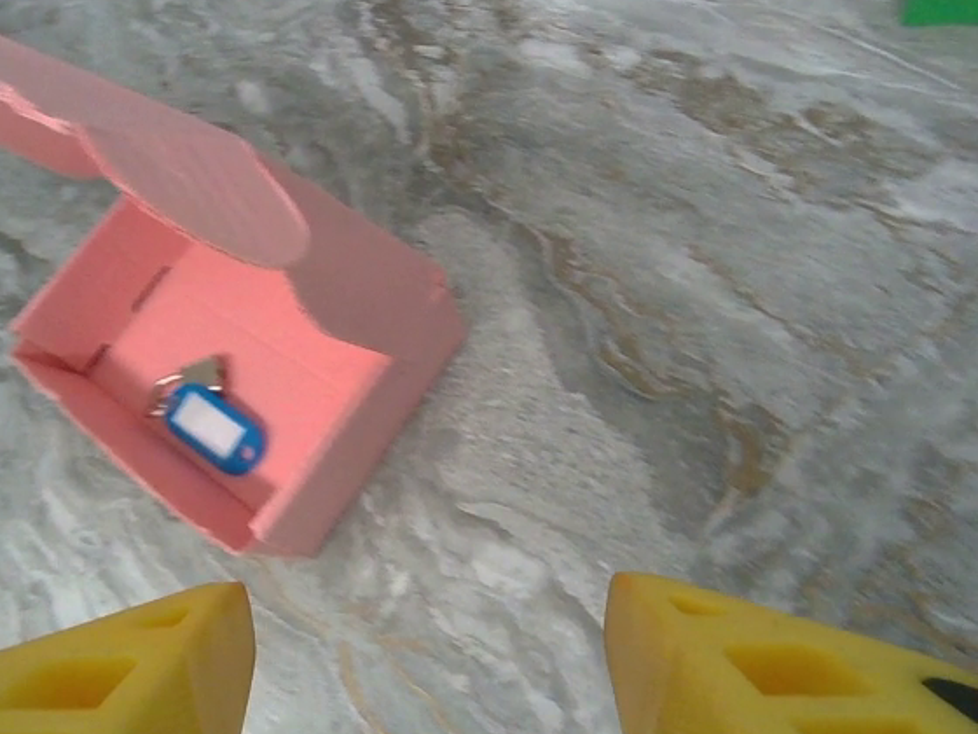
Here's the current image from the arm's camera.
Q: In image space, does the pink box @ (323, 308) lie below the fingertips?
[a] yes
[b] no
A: b
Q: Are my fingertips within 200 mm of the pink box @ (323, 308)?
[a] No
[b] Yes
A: b
